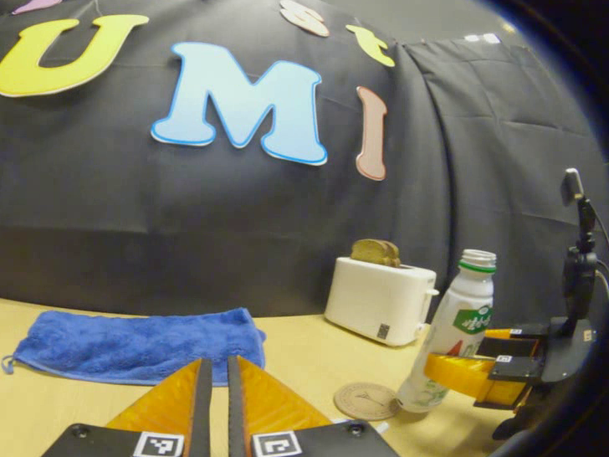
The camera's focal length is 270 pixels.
Comparing how far the round coaster at [365, 400] and the white toaster at [380, 299] are from the camera, the nearer is the round coaster.
Comparing how far the blue towel at [139, 345] and the surface at [133, 70] are from the camera, the nearer is the blue towel at [139, 345].
Comparing how far the surface at [89, 182] and the surface at [396, 355] are from the camera, the nearer is the surface at [89, 182].
Comparing how far the surface at [187, 307] and the surface at [369, 143] are from the camera, the nearer is the surface at [187, 307].
The surface at [167, 164] sits 459 millimetres from the camera.
The distance from the camera to the surface at [54, 197] comes out to 340 millimetres.
distance from the white toaster at [380, 299] to the round coaster at [365, 400] is roughly 266 millimetres
